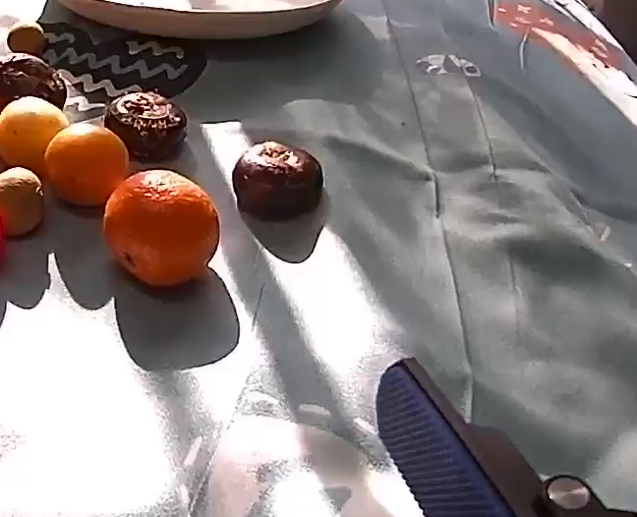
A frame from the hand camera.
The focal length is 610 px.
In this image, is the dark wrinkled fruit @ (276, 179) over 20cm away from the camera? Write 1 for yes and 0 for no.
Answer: 1
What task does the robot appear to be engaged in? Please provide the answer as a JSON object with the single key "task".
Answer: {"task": "picking up fruit from a cloth-covered table"}
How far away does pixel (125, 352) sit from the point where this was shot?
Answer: The depth at pixel (125, 352) is 20.4cm.
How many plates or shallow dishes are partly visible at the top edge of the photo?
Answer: There is one plate or shallow dish partly visible at the top edge.
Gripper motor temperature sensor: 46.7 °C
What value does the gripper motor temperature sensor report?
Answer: 46.7 °C
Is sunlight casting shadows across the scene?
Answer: Yes, bright sunlight is casting distinct shadows.
